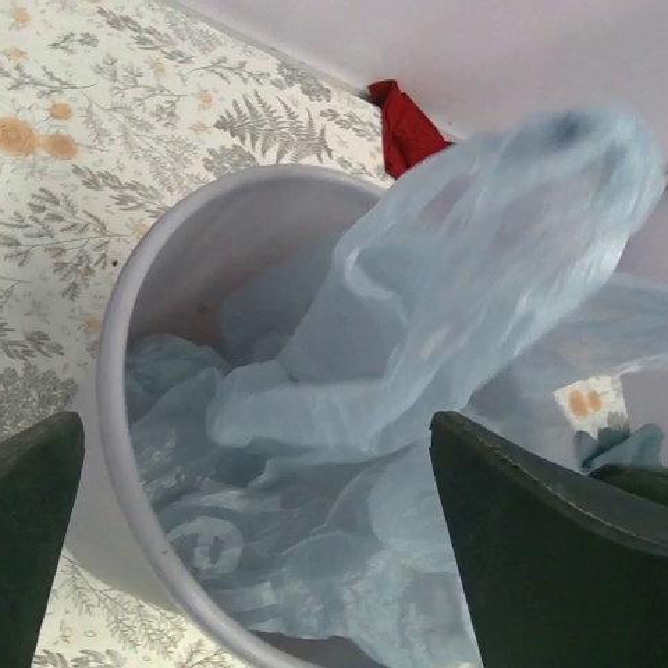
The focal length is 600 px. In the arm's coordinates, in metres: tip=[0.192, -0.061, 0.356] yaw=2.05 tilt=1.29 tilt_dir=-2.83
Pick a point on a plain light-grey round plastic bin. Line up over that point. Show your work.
Plain light-grey round plastic bin: pixel (238, 226)
Where the gripper would land: (31, 518)
Gap right in the picture: about 0.047 m
Gap up in the picture: about 0.132 m
Picture right, in the arm's axes = (cos(yaw), sin(yaw)) = (cos(2.05), sin(2.05)) = (-0.461, 0.887)
Picture up, in the arm's axes = (-sin(yaw), cos(yaw)) = (-0.887, -0.461)
Move = gap right * picture right + gap up * picture up = 0.047 * (-0.461, 0.887) + 0.132 * (-0.887, -0.461) = (-0.139, -0.019) m
Goal = tip + move = (0.192, -0.061) + (-0.139, -0.019) = (0.053, -0.080) m
Length of the move = sqrt((-0.139)^2 + (-0.019)^2) = 0.140 m
Lined up before the move (within 0.02 m)? 0.140 >= 0.02, so no
